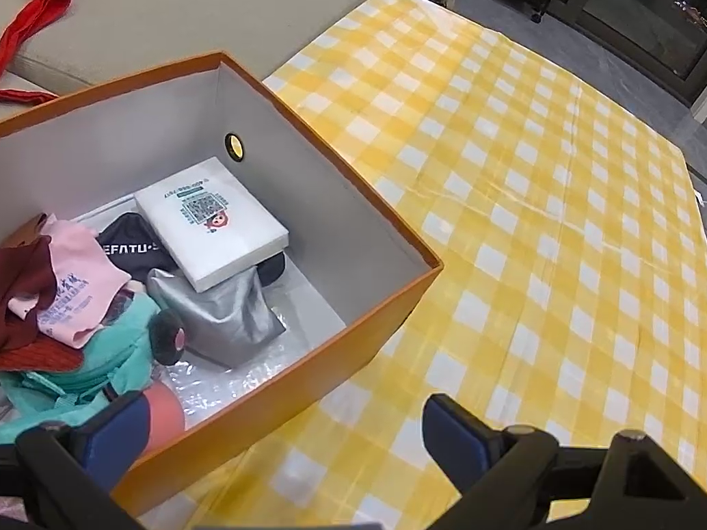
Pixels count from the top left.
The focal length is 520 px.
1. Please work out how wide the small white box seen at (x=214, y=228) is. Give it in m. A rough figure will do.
0.07m
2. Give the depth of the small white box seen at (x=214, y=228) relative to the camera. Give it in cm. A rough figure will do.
33cm
